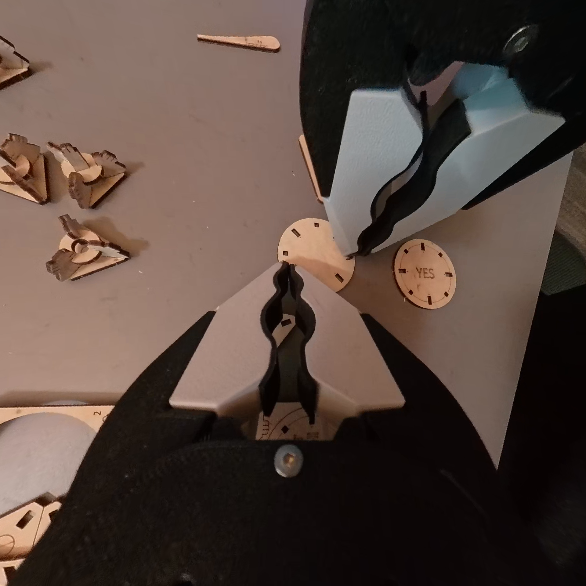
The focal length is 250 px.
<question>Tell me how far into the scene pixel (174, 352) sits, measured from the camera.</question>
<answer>79 mm</answer>
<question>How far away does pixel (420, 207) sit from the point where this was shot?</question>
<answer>105 mm</answer>
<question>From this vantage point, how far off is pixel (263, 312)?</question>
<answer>96 mm</answer>
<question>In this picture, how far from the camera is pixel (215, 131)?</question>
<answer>163 mm</answer>
